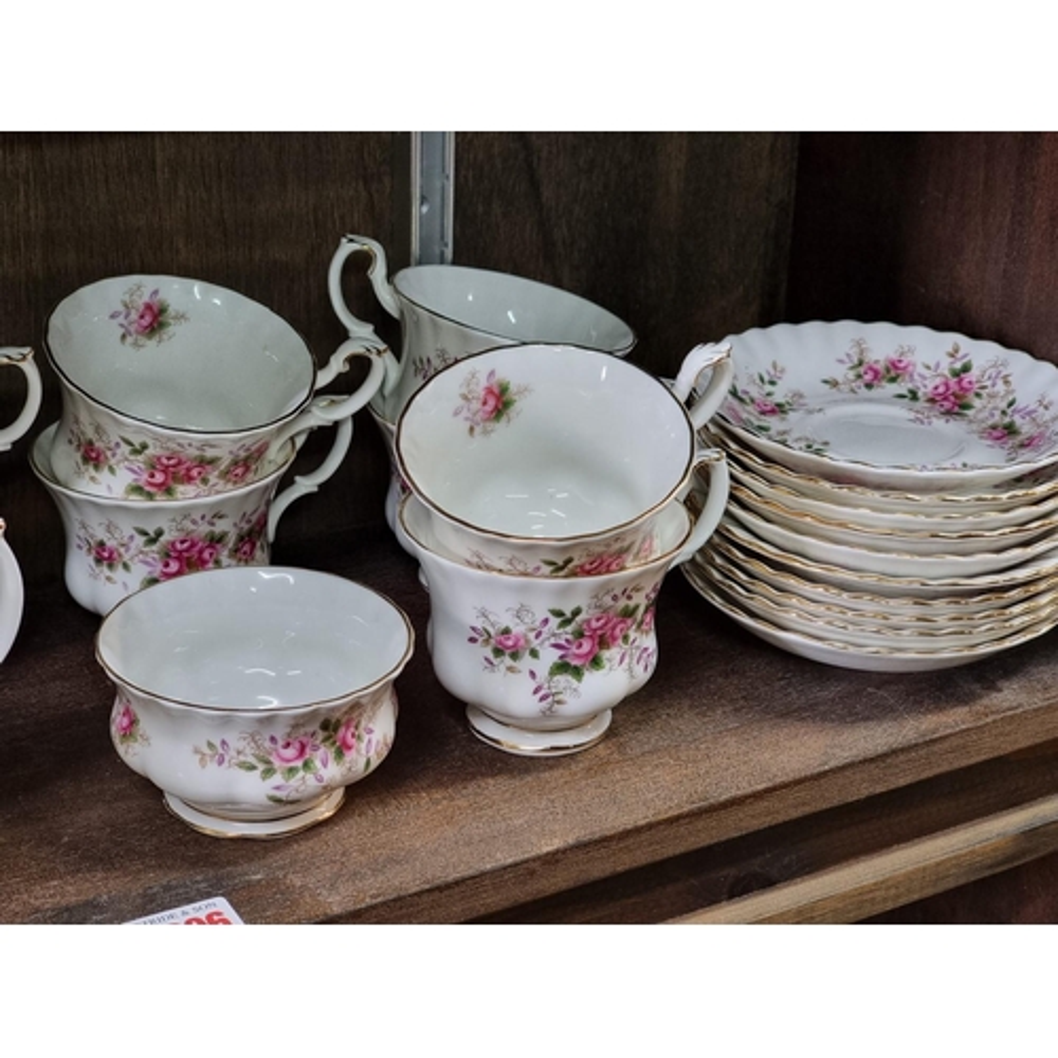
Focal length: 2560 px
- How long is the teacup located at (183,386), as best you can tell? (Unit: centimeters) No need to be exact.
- 10 cm
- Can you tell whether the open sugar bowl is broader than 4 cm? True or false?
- True
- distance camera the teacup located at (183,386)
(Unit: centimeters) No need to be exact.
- 85 cm
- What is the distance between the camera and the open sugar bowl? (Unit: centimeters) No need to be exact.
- 78 cm
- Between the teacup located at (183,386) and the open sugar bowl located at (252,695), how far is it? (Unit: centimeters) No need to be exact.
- 12 cm
